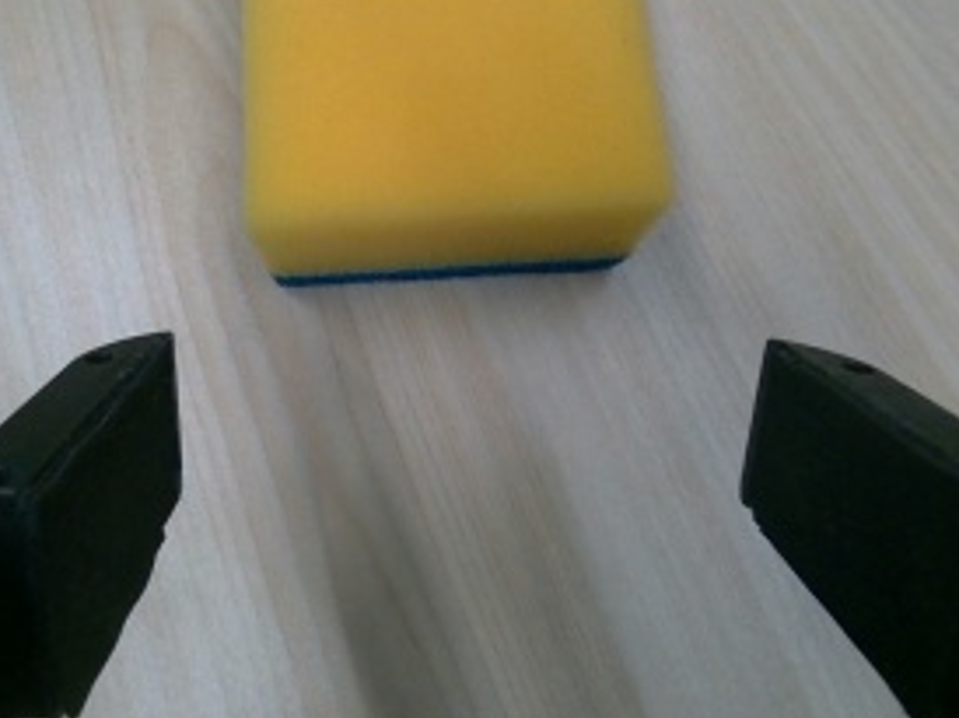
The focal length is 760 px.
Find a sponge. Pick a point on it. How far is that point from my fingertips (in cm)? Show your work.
Where the fingertips would meet: pixel (446, 376), depth ≈ 11.2 cm
Sponge: pixel (449, 71), depth ≈ 12.6 cm
Ahead = object depth - fingertip depth = 12.6 - 11.2 = 1.4 cm
Right of the fingertips ≈ 0.2 cm
Down from the fingertips ≈ -4.9 cm
Straight-line distance = sqrt(ahead^2 + right^2 + down^2) = sqrt(1.4^2 + 0.2^2 + (-4.9)^2) = 5.1 cm
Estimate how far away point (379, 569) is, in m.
0.141
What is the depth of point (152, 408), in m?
0.087
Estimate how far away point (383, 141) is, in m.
0.123
